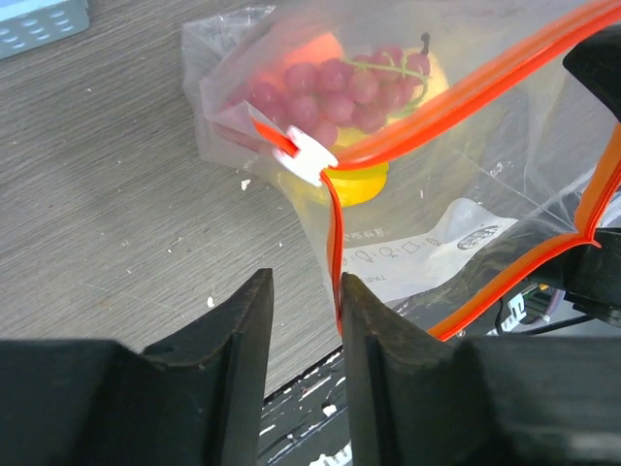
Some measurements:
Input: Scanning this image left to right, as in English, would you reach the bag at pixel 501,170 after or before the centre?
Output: After
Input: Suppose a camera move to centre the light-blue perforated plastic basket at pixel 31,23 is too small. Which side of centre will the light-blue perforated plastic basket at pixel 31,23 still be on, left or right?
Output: Left
